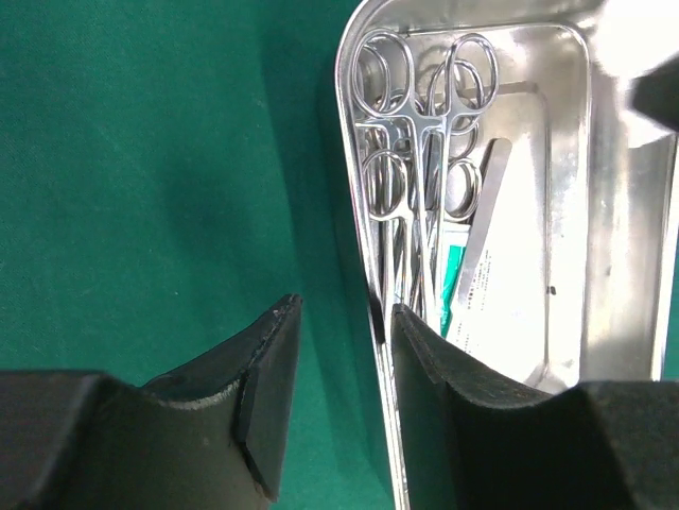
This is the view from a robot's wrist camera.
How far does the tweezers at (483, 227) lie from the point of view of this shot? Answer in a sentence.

That's 200 mm.

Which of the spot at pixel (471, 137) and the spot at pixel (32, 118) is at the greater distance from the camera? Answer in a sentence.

It would be the spot at pixel (471, 137).

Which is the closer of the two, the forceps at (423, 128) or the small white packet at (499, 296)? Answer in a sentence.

The forceps sit closer.

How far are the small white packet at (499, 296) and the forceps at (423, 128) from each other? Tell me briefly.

approx 101 mm

